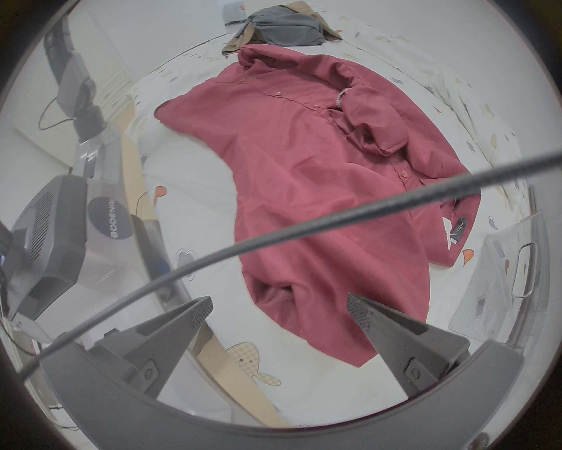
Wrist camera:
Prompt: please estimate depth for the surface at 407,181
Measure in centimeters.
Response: 17.3cm

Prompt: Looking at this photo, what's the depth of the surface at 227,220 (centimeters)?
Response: 19.3cm

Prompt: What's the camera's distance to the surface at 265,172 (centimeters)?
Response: 15.6cm

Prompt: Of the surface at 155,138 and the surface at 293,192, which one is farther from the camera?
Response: the surface at 155,138

